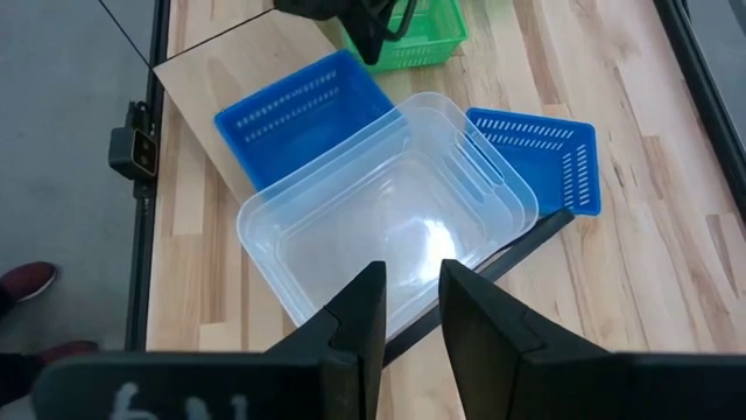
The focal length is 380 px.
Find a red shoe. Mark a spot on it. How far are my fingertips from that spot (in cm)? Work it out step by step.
Where the fingertips would meet: at (413, 277), depth ≈ 10.9 cm
Red shoe: at (27, 280), depth ≈ 115.7 cm
Forward = object depth − fingertip depth = 115.7 − 10.9 = 104.8 cm
Right of the fingertips ≈ -108.8 cm
Down from the fingertips ≈ 18.9 cm
Straight-line distance = √(forward² + right² + down²) = √(104.8² + (-108.8)² + 18.9²) = 152.2 cm
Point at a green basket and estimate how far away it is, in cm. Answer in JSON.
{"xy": [426, 47], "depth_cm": 47.9}
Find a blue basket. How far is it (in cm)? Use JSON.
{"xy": [296, 118], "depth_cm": 42.0}
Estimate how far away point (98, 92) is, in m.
1.427
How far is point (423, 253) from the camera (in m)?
0.400
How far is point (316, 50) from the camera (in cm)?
46.6
